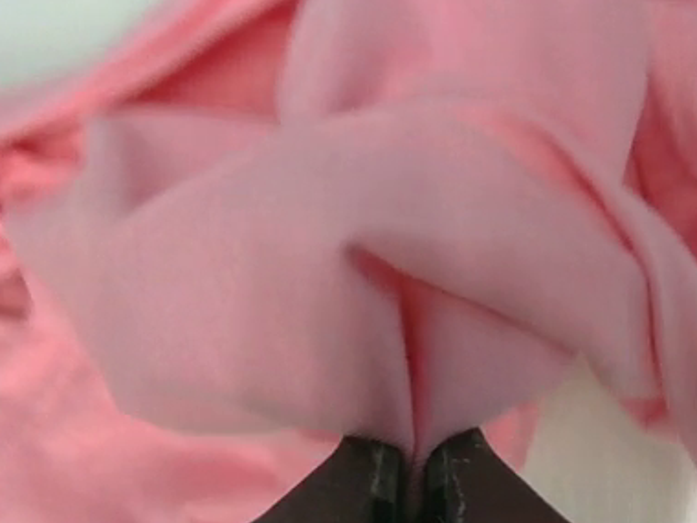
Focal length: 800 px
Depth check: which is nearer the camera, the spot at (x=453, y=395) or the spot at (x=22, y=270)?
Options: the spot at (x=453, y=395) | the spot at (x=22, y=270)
the spot at (x=453, y=395)
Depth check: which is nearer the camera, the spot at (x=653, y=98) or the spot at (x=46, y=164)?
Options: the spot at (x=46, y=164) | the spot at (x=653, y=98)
the spot at (x=653, y=98)
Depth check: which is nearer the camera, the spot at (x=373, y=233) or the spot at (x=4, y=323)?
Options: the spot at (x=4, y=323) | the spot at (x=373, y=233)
the spot at (x=373, y=233)
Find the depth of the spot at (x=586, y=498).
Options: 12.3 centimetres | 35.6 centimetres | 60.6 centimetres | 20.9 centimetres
20.9 centimetres
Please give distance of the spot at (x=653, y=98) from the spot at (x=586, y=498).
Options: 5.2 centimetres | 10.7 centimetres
10.7 centimetres
